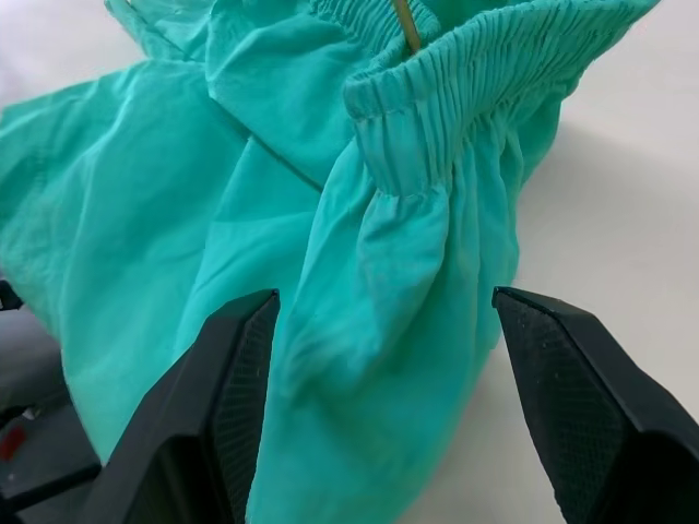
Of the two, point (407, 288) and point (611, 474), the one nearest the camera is point (611, 474).
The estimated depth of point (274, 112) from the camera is 16.3 cm.
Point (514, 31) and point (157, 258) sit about 13.5 cm from each other.
